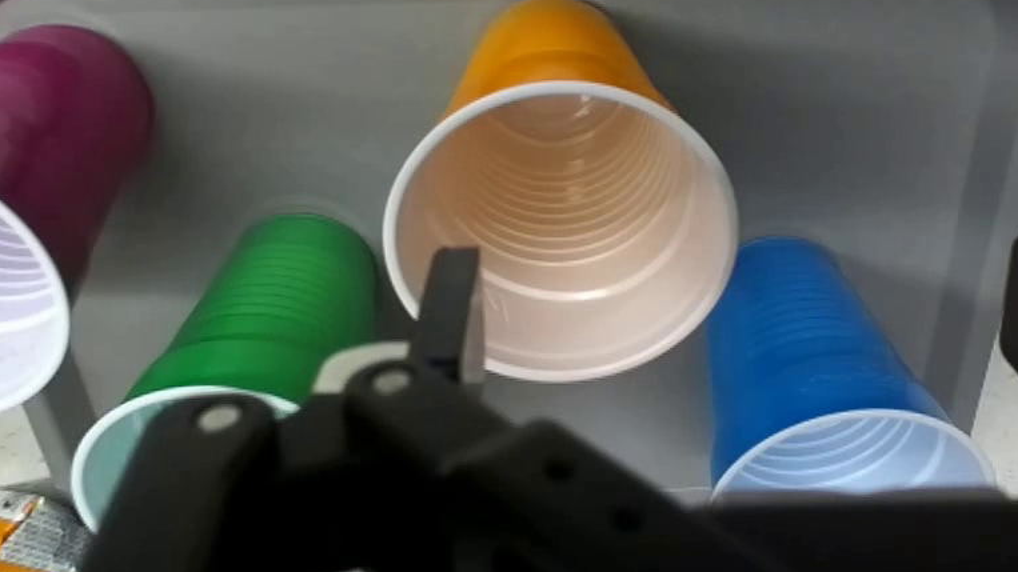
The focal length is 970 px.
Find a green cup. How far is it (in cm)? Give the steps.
Position in the image: (282, 311)
Endpoints: (75, 499), (360, 238)
Apparent size = √((360 − 75)² + (499 − 238)²) = 386 px
Real size ≈ 13.6 cm
Distance from the camera = focal length × real size ÷ apparent size = 970 × 13.6 ÷ 386 = 34.2 cm
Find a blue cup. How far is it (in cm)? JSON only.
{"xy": [827, 418], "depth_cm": 29.1}
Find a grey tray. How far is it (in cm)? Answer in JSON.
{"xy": [846, 34], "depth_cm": 35.7}
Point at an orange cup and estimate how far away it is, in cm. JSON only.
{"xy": [561, 174], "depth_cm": 35.4}
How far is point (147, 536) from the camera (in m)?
0.089
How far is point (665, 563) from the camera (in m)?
0.077
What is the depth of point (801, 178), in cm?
38.8
